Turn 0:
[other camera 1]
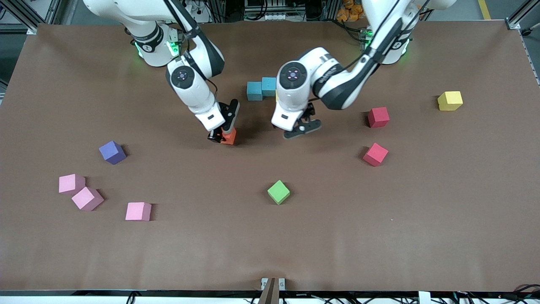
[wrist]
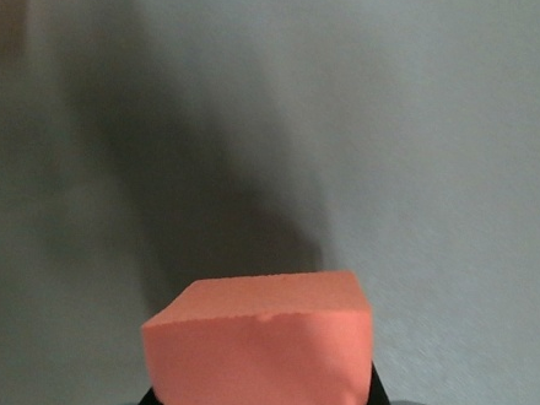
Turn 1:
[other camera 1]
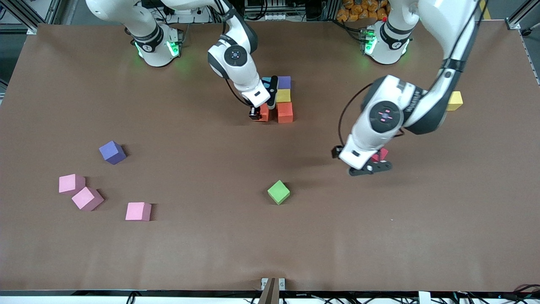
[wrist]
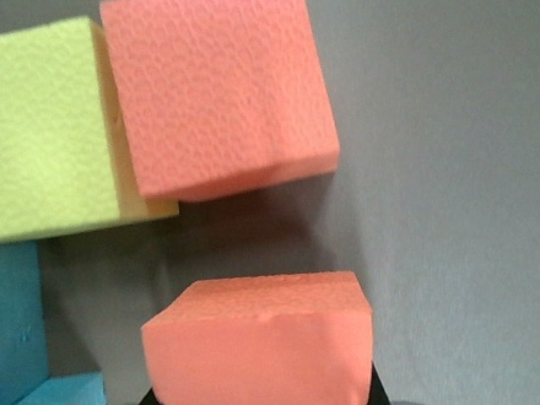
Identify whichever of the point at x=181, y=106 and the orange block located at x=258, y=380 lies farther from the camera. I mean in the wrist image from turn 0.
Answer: point at x=181, y=106
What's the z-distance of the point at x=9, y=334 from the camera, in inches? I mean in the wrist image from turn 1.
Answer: 7.1
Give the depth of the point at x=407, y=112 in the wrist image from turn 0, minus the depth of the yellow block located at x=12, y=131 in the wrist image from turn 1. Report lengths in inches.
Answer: 2.9
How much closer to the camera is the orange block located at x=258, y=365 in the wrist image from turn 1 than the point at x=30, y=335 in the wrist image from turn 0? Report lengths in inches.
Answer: 3.9
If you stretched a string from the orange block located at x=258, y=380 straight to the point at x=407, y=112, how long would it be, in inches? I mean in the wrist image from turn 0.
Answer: 5.7
